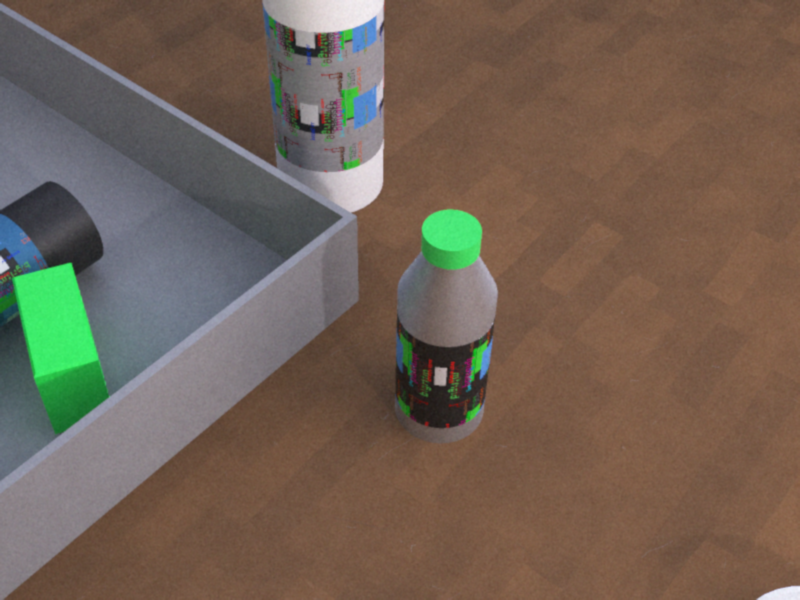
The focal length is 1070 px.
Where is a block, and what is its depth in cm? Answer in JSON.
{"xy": [60, 345], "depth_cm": 59.6}
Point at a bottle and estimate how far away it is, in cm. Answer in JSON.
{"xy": [444, 331], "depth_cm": 55.3}
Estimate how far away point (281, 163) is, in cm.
74.5
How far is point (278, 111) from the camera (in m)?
0.710
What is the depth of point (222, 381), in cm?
61.9
